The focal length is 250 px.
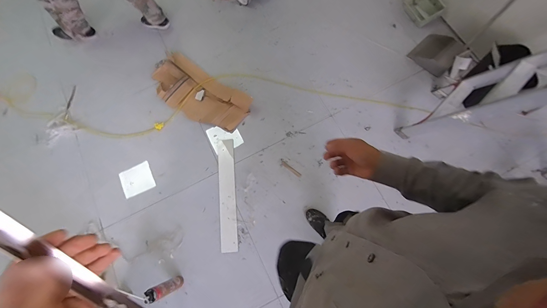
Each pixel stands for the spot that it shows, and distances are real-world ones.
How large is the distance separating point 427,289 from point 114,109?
1.980 meters

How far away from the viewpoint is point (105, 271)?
4.557 feet

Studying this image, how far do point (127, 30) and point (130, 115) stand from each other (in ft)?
2.208

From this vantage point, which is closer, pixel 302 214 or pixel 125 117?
pixel 302 214

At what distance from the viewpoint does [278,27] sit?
1.830m

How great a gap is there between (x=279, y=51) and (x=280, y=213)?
3.685ft

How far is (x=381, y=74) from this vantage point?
1646 millimetres

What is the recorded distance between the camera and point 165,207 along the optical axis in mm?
1482

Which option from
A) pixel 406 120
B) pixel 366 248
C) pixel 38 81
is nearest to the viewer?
pixel 366 248

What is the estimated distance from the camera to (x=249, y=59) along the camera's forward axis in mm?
1862

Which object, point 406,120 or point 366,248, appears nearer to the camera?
point 366,248

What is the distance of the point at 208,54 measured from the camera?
193.4 centimetres

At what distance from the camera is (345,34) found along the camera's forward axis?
1.752 metres

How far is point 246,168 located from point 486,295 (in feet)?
4.592

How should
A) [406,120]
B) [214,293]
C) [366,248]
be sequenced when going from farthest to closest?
[406,120] > [214,293] > [366,248]

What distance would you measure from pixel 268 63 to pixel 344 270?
68.04 inches

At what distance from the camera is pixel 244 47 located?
1.847 m

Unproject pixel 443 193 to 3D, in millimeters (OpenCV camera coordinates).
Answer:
(311, 72, 459)

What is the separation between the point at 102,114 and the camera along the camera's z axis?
1695 mm

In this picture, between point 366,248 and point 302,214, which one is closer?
point 366,248

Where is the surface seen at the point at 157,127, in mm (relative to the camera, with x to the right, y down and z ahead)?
(-755, -172, 1631)

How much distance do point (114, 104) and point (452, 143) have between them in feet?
7.155

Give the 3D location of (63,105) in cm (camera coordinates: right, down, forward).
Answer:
(-143.9, -33.4, 172.0)
